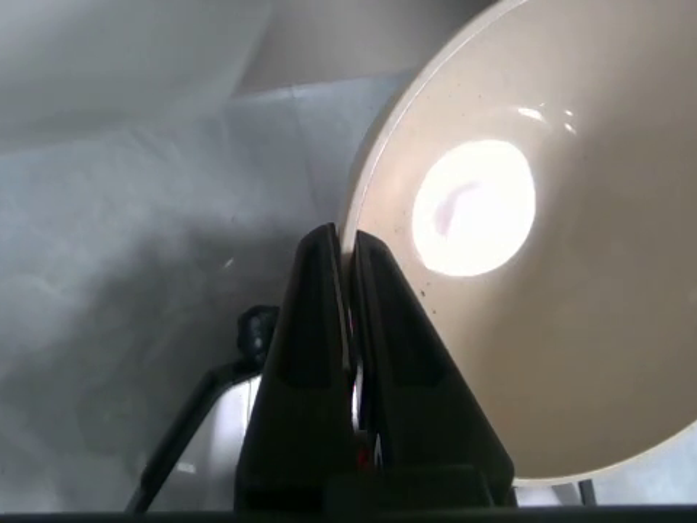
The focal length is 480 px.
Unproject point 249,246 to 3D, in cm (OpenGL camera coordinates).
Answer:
(-13.9, 2.1, -64.8)

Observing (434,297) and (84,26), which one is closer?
(434,297)

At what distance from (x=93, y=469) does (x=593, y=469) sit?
2.155ft

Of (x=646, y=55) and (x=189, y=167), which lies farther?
(x=189, y=167)

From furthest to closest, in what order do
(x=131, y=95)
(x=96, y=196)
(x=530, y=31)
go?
(x=96, y=196) > (x=131, y=95) > (x=530, y=31)

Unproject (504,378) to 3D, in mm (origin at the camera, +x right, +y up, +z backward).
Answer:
(53, -40, -166)

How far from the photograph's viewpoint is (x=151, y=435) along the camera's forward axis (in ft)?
2.058

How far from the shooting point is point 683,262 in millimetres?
161

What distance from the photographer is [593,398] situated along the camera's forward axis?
0.163 m

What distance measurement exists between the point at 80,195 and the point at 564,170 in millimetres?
561

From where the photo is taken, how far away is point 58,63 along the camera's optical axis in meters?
0.236

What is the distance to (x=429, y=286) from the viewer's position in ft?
0.544

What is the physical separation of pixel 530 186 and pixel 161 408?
0.606 meters

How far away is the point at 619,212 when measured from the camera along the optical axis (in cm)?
16.6

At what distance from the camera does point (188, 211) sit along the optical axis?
61.0cm

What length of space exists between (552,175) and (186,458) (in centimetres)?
39.8

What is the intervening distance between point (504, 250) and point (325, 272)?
0.094 m

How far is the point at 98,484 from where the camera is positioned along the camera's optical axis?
610 millimetres

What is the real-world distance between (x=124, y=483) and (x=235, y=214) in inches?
15.90

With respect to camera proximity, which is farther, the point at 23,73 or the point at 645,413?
the point at 23,73

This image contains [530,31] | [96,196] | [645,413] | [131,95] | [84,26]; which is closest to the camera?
[530,31]

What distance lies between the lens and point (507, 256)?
173 millimetres

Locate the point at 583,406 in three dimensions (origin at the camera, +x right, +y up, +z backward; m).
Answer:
(0.077, -0.048, -0.162)
